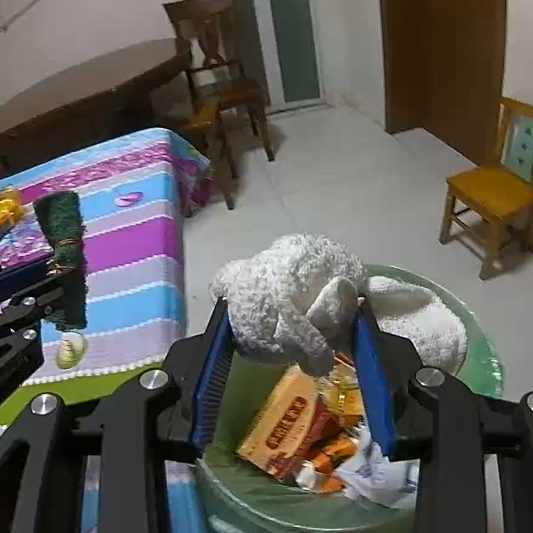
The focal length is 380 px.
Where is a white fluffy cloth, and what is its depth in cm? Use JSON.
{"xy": [291, 298], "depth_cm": 11.4}
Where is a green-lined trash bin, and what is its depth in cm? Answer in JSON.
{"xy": [302, 529], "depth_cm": 16.3}
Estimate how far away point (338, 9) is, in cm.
213.4
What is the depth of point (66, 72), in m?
1.689
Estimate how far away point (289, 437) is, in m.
0.301
